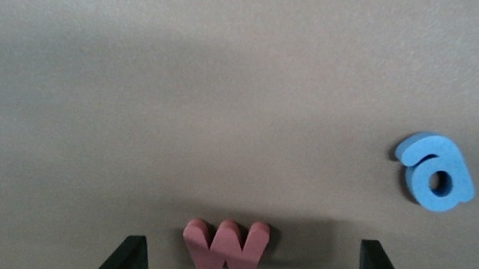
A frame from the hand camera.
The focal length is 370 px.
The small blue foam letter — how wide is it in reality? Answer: 2.5 cm
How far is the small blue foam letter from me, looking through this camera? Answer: 15.0 cm
